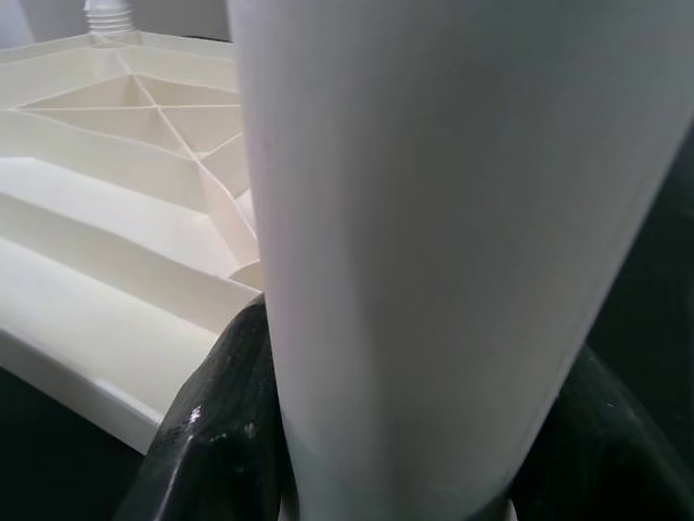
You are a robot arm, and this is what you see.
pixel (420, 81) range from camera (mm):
41
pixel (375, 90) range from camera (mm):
42
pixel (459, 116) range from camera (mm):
41
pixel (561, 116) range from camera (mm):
42
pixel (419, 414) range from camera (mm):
52
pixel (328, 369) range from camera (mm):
53
